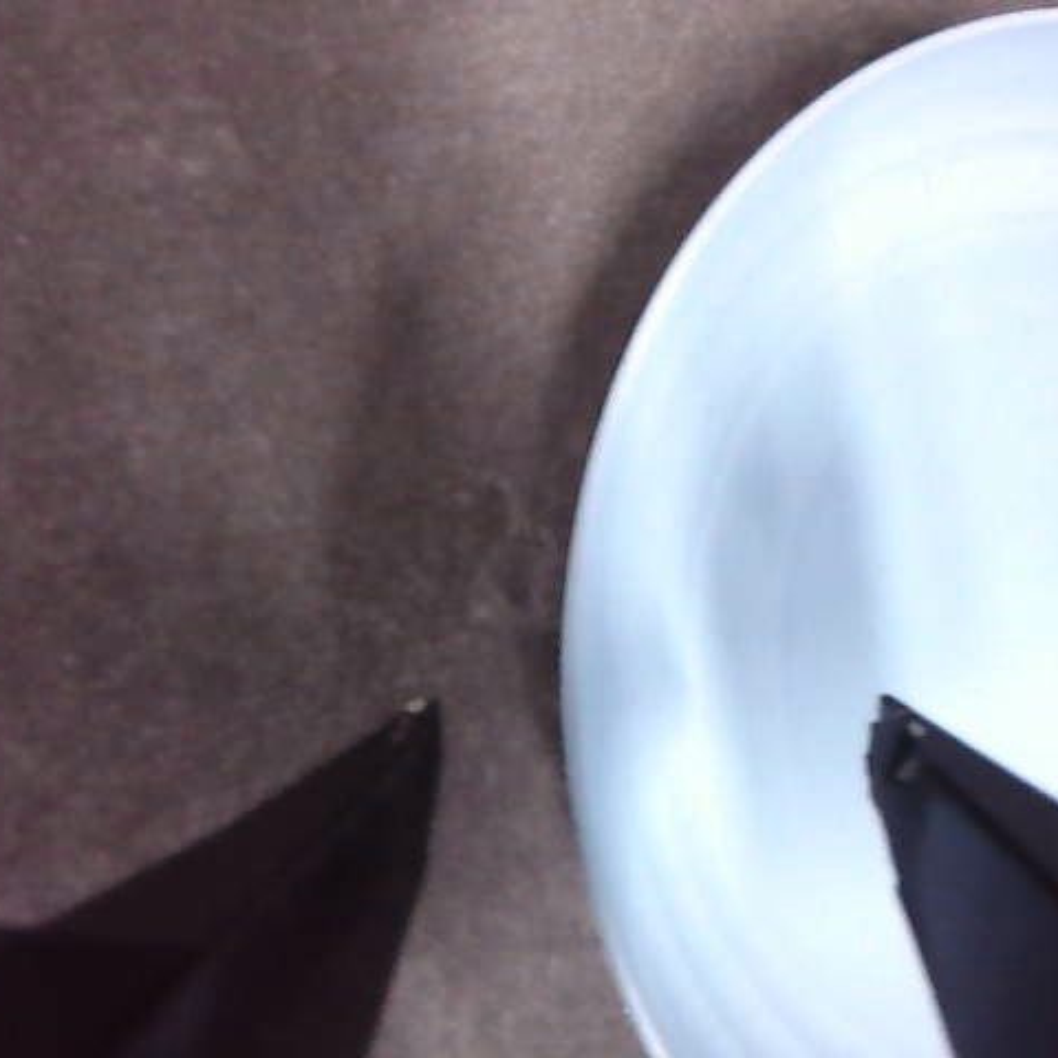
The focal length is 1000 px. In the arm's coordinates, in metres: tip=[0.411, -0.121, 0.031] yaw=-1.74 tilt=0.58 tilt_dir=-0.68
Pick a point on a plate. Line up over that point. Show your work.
Plate: pixel (970, 439)
Going straight down, the gripper lands at: (642, 730)
Gap right in the picture ≈ 0.061 m
Gap up in the picture ≈ 0.047 m
Picture right, in the arm's axes = (cos(yaw), sin(yaw)) = (cos(-1.74), sin(-1.74)) = (-0.168, -0.986)
Picture up, in the arm's axes = (-sin(yaw), cos(yaw)) = (0.986, -0.168)
Move = gap right × picture right + gap up × picture up = 0.061 × (-0.168, -0.986) + 0.047 × (0.986, -0.168) = (0.036, -0.068) m
Target = tip + move = (0.411, -0.121) + (0.036, -0.068) = (0.447, -0.189) m
Distance to move = √(0.036² + (-0.068)²) = 0.077 m
Lined up to begin with (within 0.02 m)? 0.077 ≥ 0.02, so no
